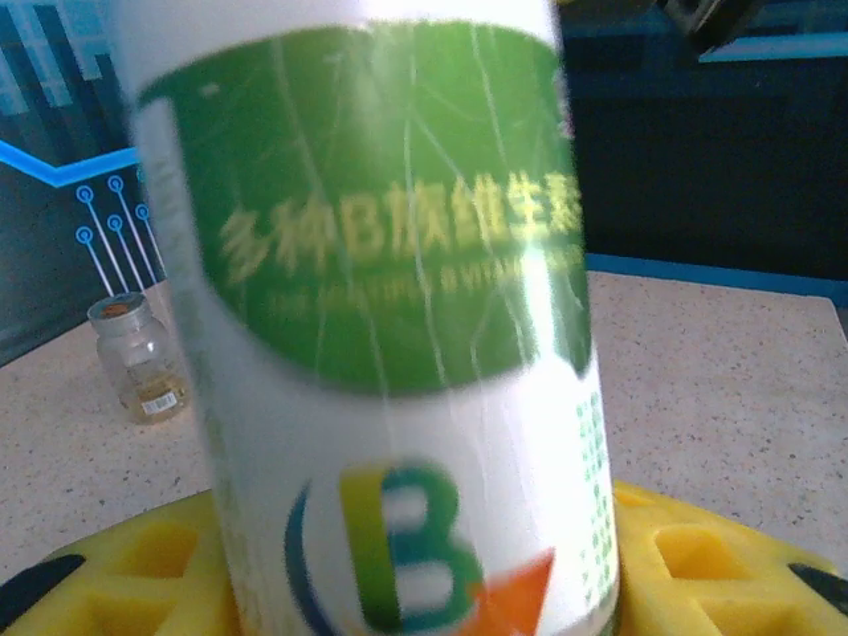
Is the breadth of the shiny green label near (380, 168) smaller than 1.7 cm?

No

